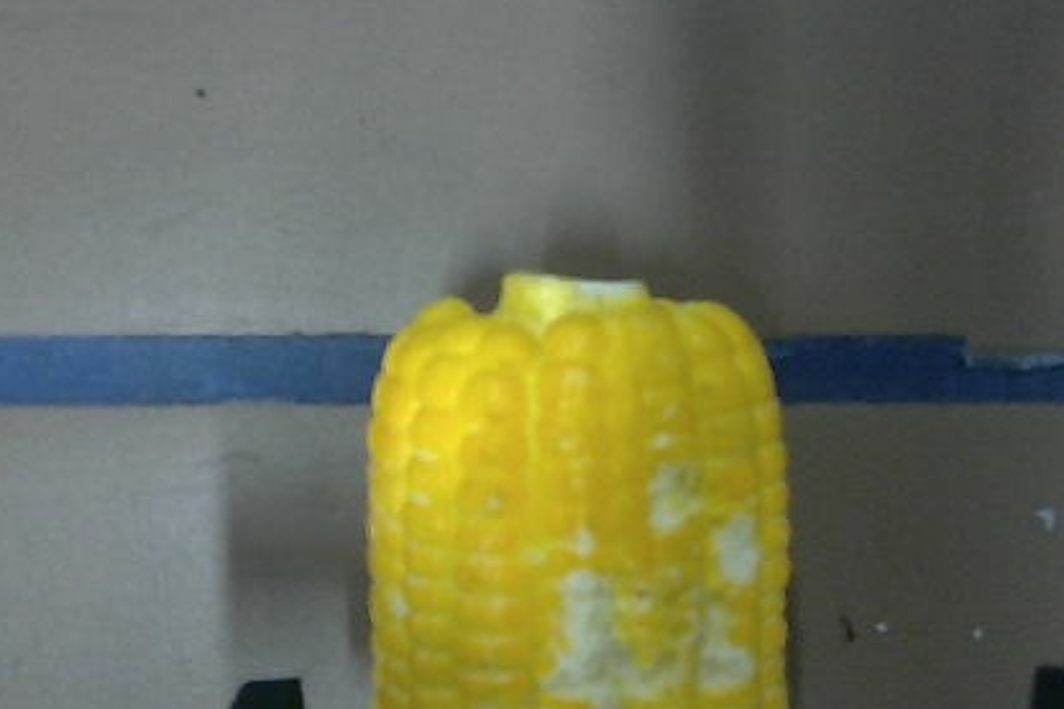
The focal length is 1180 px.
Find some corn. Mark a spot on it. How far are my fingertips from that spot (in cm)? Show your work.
Where the fingertips would meet: at (658, 702), depth: about 16.0 cm
Corn: at (579, 477), depth: about 13.0 cm
Forward = object depth - fingertip depth = 13.0 - 16.0 = -3.0 cm
Right of the fingertips: about -1.1 cm
Down from the fingertips: about -3.6 cm
Distance = sqrt(forward^2 + right^2 + down^2) = sqrt((-3.0)^2 + (-1.1)^2 + (-3.6)^2) = 4.8 cm
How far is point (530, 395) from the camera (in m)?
0.133
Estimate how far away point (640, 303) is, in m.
0.142
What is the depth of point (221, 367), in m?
0.167
